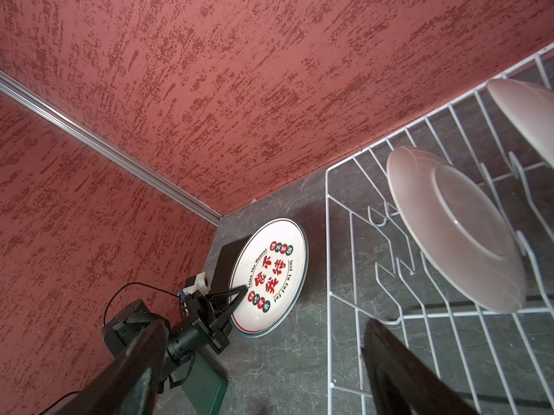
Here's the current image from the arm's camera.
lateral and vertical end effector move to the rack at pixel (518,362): Right 24.7 centimetres and down 14.1 centimetres
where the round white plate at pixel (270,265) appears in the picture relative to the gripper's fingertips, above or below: Above
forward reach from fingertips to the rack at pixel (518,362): 7.0 centimetres
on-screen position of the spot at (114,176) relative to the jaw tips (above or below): Above
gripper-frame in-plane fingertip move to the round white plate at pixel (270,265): Right 2.2 centimetres and down 20.5 centimetres
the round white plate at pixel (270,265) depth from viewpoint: 43.1 centimetres
